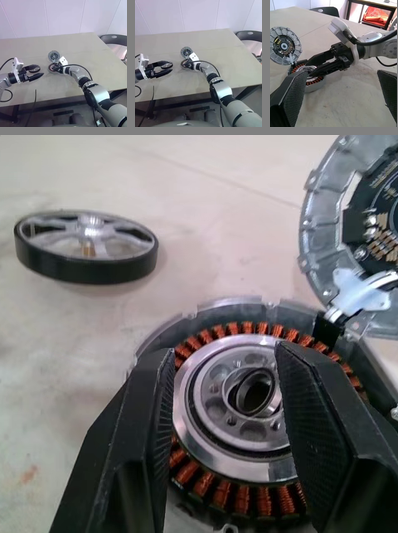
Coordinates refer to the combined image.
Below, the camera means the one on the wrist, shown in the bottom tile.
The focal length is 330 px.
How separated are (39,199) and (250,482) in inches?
10.80

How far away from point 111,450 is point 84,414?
79mm

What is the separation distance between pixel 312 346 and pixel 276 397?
0.03 meters

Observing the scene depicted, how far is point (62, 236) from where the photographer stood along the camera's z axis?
19.7cm

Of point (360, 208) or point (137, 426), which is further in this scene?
point (360, 208)

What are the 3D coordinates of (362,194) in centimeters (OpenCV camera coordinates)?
(5.9, -5.1, 11.9)

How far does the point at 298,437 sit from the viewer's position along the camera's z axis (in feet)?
0.26

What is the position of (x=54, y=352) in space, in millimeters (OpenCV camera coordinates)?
(-68, 9, 155)

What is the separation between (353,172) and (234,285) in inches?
3.23

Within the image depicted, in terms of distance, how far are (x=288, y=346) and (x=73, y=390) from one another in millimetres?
94

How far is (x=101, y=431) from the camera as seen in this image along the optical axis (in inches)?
2.57

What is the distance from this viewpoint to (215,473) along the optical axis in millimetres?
97

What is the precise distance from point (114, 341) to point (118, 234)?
0.284ft

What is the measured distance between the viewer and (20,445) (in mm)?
123

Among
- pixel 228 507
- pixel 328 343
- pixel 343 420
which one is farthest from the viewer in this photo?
pixel 328 343

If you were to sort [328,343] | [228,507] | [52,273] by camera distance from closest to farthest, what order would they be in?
[228,507]
[328,343]
[52,273]

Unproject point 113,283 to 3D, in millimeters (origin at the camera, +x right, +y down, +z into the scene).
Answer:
(-48, -28, 185)

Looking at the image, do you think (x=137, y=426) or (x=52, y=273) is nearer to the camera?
(x=137, y=426)

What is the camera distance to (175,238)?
0.22 metres

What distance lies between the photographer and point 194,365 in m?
0.12

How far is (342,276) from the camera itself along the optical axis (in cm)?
12.5

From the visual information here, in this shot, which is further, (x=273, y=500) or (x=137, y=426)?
(x=273, y=500)

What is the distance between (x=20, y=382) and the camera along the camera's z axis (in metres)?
0.14
